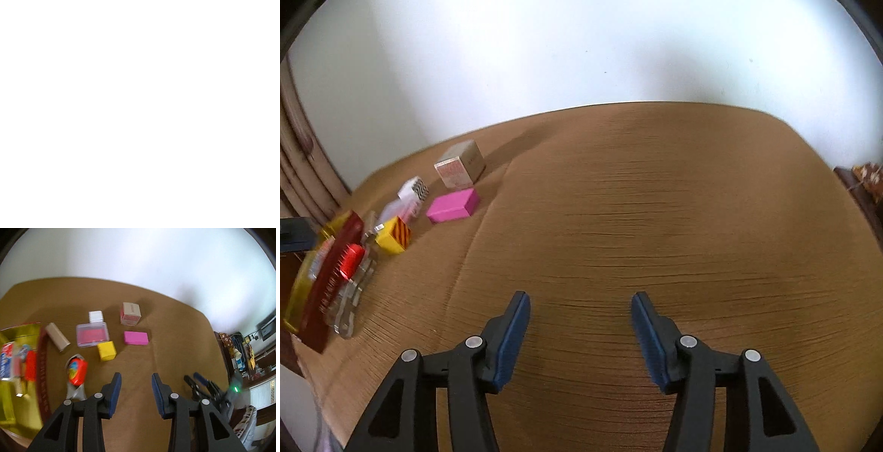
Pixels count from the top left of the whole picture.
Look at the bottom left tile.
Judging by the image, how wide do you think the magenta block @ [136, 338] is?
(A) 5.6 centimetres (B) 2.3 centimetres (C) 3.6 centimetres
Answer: C
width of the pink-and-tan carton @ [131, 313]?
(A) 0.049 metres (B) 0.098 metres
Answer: A
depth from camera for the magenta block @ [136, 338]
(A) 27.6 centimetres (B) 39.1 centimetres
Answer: A
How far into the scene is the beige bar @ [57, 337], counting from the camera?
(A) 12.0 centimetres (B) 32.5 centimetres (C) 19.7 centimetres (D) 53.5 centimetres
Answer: C
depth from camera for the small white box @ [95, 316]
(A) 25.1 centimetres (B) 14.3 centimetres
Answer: A
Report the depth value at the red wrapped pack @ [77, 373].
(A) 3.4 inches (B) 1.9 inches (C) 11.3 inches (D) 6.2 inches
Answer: D
